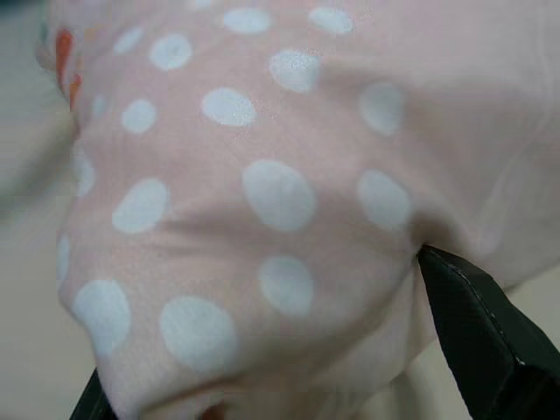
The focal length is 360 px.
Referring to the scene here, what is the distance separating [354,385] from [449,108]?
8.1 centimetres

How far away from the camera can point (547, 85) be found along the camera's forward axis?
4.36 inches

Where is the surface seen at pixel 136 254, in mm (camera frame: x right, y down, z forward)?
(-26, 9, 65)

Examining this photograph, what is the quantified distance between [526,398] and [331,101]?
6.9cm

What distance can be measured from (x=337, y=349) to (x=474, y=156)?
0.068m

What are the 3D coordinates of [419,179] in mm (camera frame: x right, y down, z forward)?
(36, -7, 91)

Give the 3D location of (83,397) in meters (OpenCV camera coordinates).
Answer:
(-0.035, 0.034, 0.063)

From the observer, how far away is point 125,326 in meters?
0.060

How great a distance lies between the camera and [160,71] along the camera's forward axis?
8.8 centimetres

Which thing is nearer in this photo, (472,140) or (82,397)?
(82,397)

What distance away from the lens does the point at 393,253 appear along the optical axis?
0.091 meters

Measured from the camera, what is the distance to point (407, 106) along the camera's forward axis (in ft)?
0.293

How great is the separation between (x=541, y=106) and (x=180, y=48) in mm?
110

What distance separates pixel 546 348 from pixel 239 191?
6.5 cm

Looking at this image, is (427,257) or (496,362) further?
(427,257)

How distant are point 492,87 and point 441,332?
70mm

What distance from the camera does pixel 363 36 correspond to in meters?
0.089

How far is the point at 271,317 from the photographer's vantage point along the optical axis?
0.218 feet

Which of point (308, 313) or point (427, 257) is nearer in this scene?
point (308, 313)

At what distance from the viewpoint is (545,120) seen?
114 mm

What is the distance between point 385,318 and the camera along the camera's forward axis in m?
0.101
